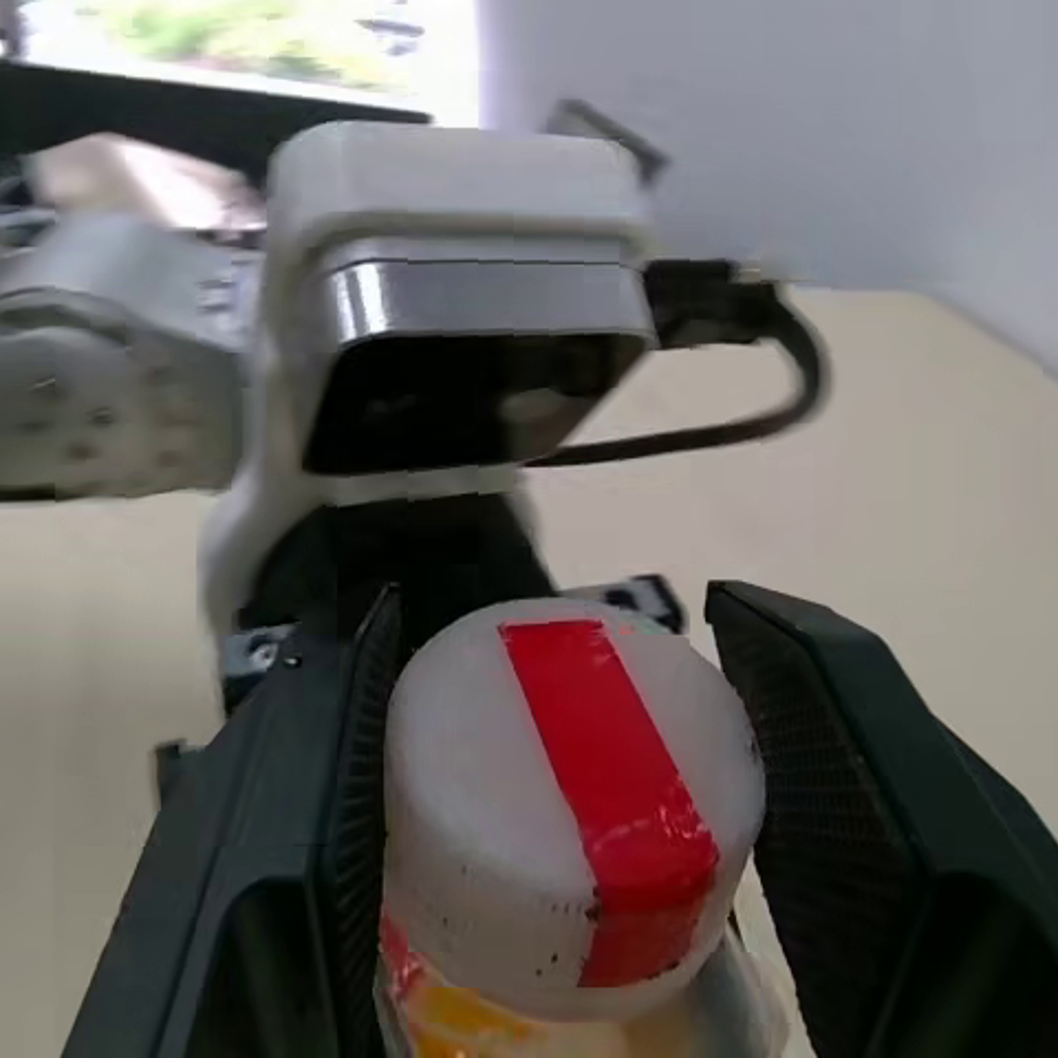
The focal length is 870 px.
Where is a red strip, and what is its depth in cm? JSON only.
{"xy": [651, 849], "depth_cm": 7.5}
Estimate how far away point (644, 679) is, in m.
0.089
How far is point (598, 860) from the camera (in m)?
0.075
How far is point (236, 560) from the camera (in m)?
0.154
